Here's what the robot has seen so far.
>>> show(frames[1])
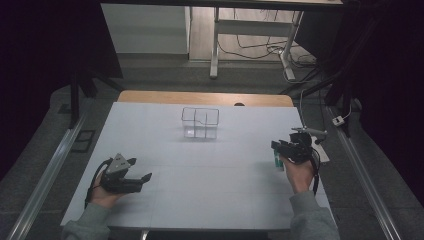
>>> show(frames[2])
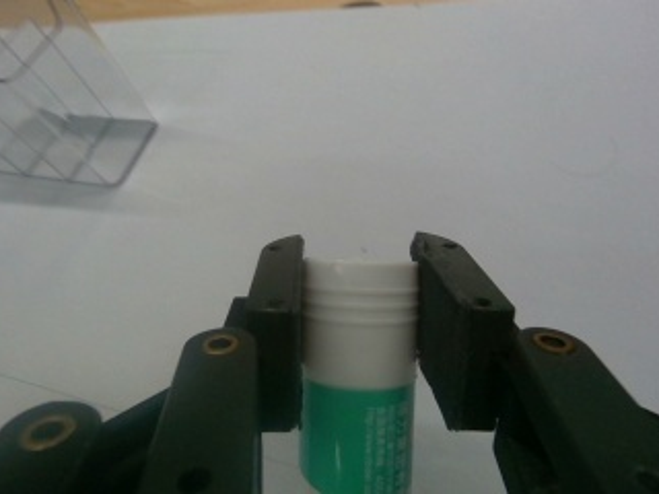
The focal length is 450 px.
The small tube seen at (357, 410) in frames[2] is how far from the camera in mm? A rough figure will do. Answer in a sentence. The distance from the camera to the small tube seen at (357, 410) in frames[2] comes out to 90 mm.
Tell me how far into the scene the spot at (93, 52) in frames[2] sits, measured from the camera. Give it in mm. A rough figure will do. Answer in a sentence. Along the camera's viewing axis, the spot at (93, 52) in frames[2] is 246 mm out.
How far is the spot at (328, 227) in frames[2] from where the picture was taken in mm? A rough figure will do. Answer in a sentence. The estimated depth of the spot at (328, 227) in frames[2] from the camera is 232 mm.
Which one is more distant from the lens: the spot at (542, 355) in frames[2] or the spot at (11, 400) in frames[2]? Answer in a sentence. For the spot at (542, 355) in frames[2] versus the spot at (11, 400) in frames[2], the deeper object is the spot at (11, 400) in frames[2].
